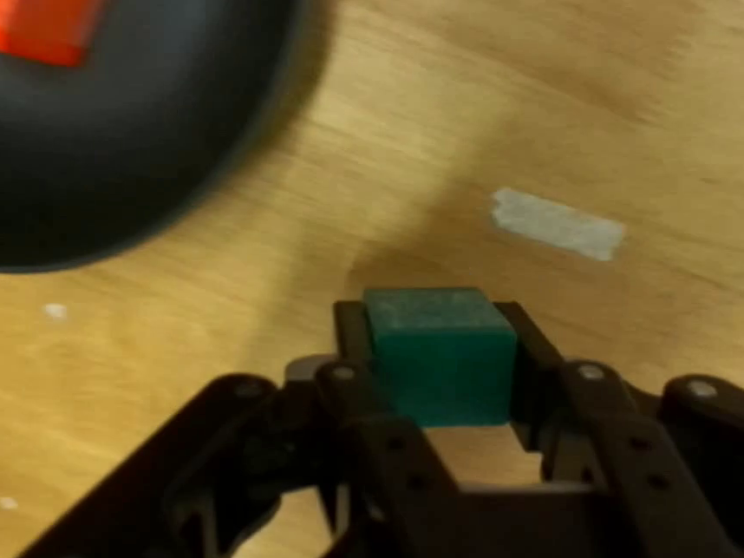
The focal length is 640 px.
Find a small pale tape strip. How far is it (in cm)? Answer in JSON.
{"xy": [558, 225], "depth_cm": 20.2}
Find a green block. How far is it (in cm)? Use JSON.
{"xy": [447, 374], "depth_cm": 14.7}
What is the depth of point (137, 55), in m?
0.203
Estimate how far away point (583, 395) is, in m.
0.118
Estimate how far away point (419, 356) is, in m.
0.145
